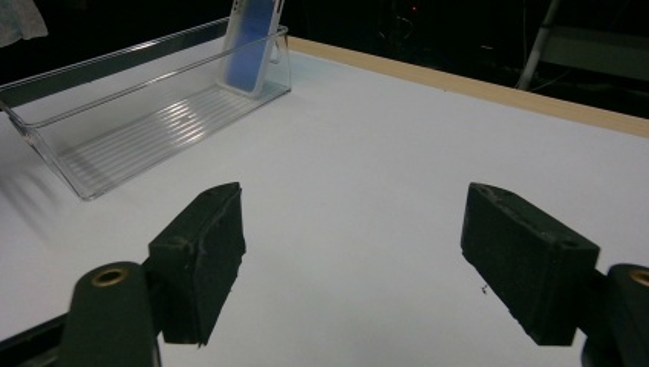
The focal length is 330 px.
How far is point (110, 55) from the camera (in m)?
0.323
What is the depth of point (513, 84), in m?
1.742
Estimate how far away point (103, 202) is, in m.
0.269
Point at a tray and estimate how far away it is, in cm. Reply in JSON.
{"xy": [109, 113], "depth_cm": 27.3}
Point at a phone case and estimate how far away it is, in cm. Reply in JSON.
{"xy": [253, 54], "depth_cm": 36.3}
